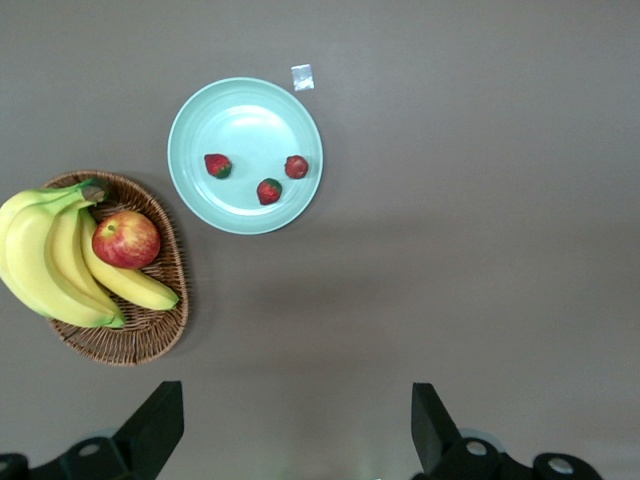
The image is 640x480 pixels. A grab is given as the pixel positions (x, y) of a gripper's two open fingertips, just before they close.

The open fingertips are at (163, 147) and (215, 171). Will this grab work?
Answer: No

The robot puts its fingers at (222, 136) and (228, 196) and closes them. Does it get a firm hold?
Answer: Yes

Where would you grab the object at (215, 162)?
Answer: [[213, 145], [223, 187]]

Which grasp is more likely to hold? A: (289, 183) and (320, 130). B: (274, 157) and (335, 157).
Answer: B

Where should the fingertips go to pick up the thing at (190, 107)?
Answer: [[271, 157], [337, 153]]

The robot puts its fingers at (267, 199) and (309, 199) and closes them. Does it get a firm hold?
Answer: No

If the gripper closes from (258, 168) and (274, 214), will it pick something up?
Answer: Yes

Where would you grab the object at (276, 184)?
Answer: [[258, 175], [283, 204]]

